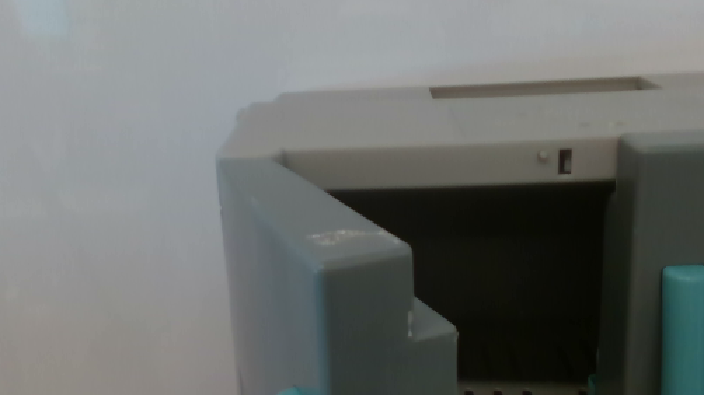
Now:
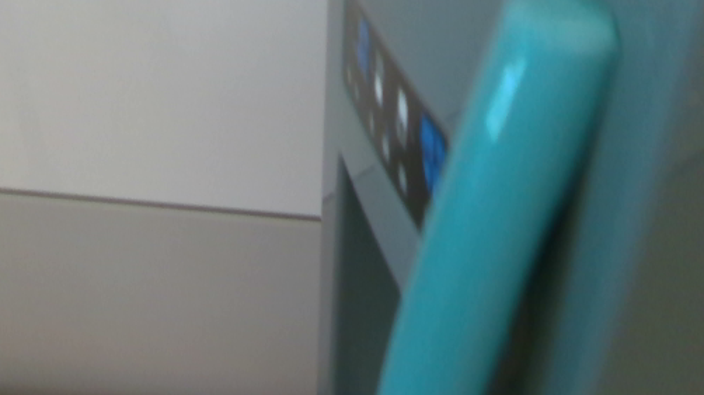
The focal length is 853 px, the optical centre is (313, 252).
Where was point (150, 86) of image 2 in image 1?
out of view
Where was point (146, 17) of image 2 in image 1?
[117, 383]
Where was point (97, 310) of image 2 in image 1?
out of view
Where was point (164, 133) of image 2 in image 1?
out of view
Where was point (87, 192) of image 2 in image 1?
out of view
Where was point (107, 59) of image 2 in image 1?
out of view
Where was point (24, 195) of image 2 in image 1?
out of view
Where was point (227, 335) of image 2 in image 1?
out of view
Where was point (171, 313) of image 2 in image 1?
out of view
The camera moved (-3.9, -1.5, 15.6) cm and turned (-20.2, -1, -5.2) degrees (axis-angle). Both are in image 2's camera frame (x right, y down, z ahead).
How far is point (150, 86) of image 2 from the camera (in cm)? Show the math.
Same point in image 1: out of view, so can't triangulate
Depth by eye ≈ 44.0 cm
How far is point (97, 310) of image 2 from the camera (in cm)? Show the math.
Same point in image 1: out of view, so can't triangulate
Depth by eye ≈ 55.3 cm
